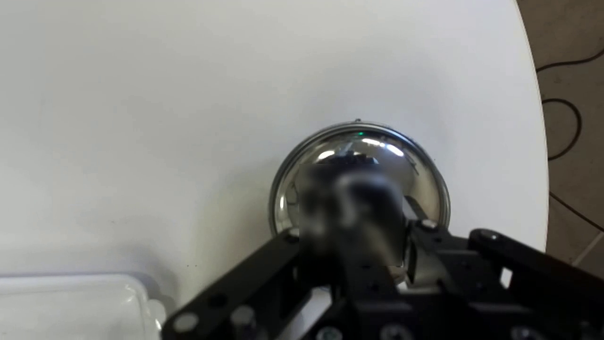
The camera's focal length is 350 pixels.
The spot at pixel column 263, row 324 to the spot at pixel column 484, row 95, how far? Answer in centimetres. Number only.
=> 22.1
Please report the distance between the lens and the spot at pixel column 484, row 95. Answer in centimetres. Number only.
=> 24.0
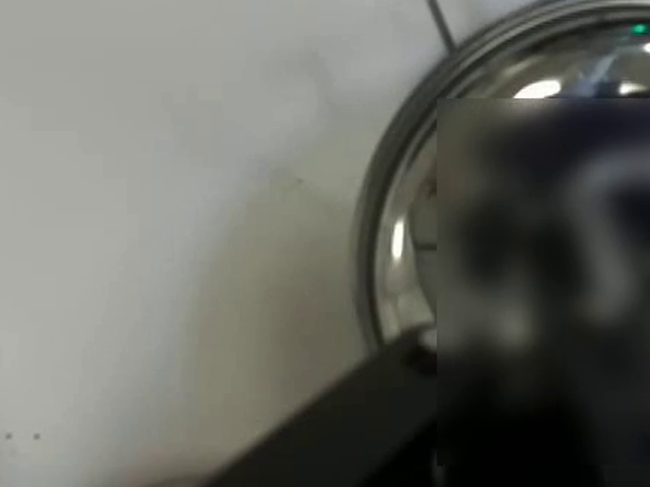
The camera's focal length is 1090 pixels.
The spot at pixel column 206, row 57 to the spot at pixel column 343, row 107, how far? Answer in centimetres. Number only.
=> 3.0
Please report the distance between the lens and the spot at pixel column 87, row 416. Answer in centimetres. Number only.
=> 25.7
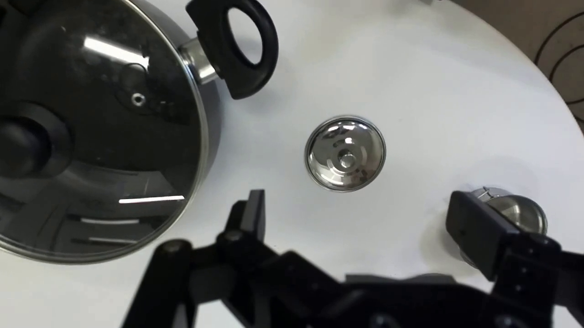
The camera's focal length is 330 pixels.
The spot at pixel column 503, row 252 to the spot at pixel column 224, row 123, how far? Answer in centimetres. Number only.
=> 32.1
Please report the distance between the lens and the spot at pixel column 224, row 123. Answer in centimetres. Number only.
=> 39.1
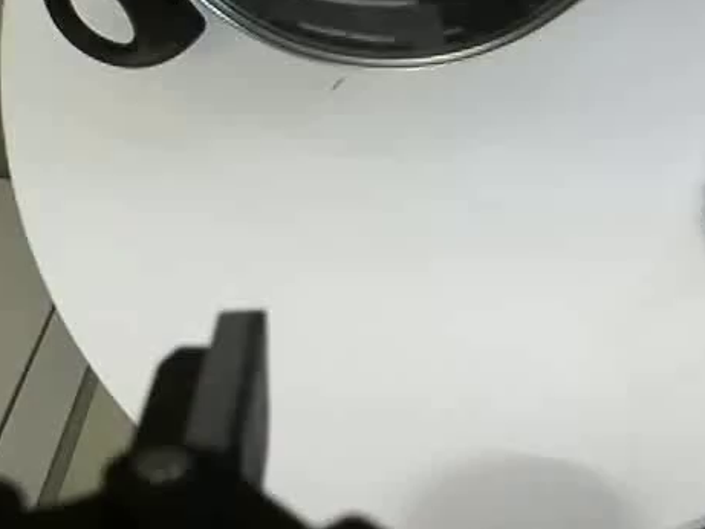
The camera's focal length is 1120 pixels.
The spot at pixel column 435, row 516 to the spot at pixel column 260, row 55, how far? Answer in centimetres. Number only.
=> 41.5
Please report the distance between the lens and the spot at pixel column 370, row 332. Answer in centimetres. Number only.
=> 79.2
